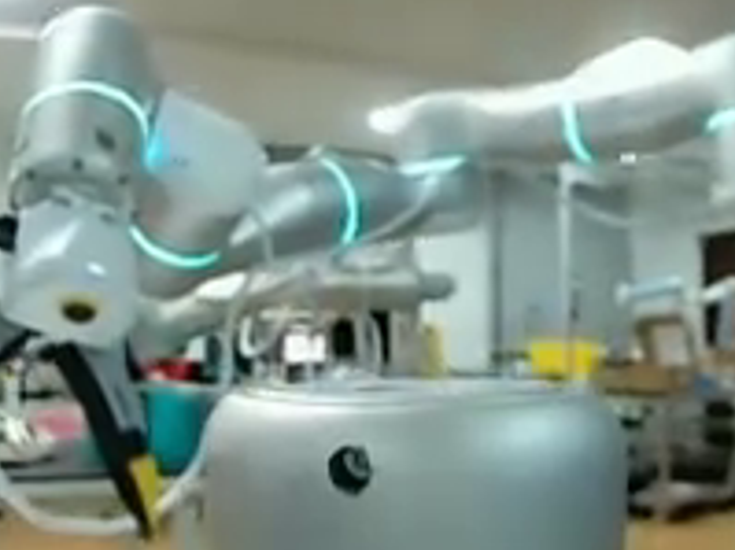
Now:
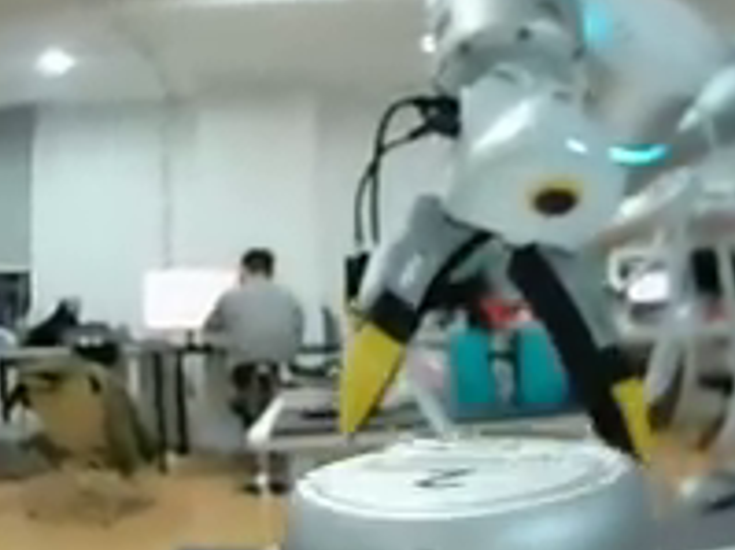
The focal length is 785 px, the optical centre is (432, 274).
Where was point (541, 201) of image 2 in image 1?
[69, 311]
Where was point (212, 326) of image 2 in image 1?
out of view
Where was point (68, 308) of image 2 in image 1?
out of view
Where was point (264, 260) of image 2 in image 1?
out of view
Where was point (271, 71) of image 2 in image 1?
out of view
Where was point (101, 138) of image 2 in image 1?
out of view
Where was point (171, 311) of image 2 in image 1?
out of view
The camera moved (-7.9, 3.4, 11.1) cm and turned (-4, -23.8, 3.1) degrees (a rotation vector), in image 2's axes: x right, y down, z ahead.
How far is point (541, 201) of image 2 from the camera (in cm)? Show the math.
In image 1: (69, 311)
Lens distortion: too large to triangulate
Estimated depth: about 38.0 cm
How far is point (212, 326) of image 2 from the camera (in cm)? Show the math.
In image 1: out of view, so can't triangulate
Estimated depth: about 392.8 cm
